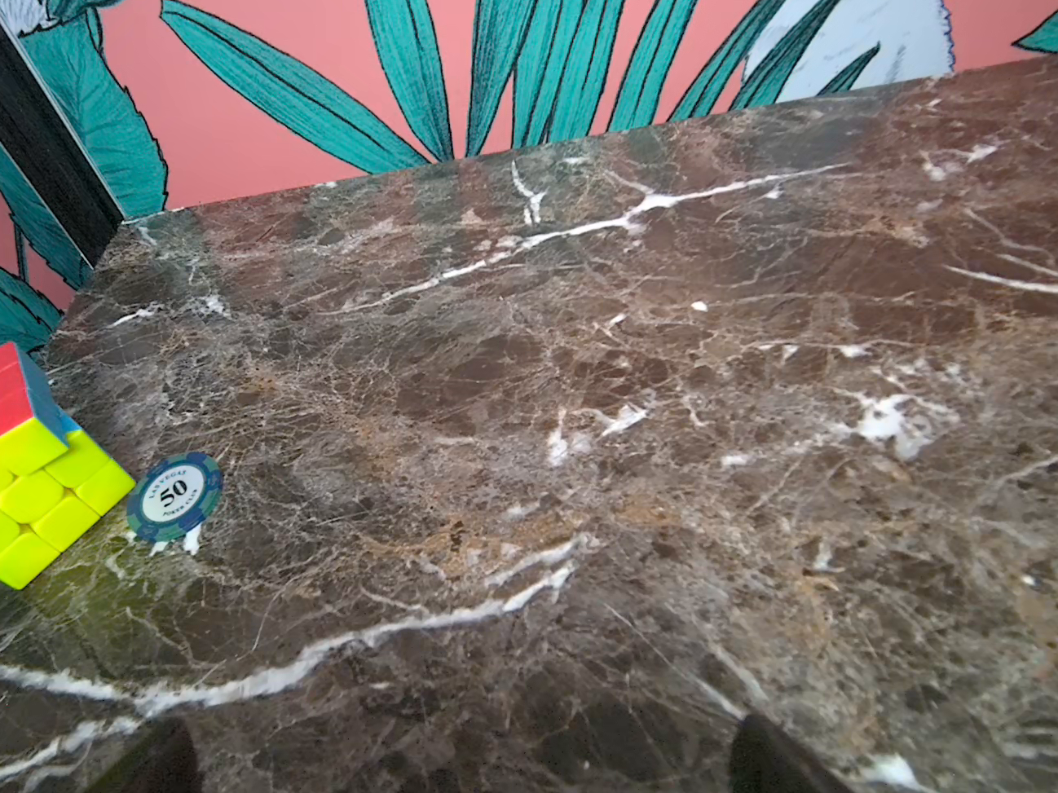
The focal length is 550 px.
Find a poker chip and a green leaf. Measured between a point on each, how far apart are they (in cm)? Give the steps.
Poker chip: at (176, 495), depth ≈ 22.8 cm
Green leaf: at (269, 77), depth ≈ 36.3 cm
Offset in the image plane ≈ 24.5 cm
Depth offset = 36.3 − 22.8 = 13.5 cm
Straight-line distance = √(offset in the image plane² + depth offset²) = √(24.5² + 13.5²) = 28.0 cm
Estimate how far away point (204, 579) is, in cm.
20.4
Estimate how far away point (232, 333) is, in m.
0.295
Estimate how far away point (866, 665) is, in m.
0.152
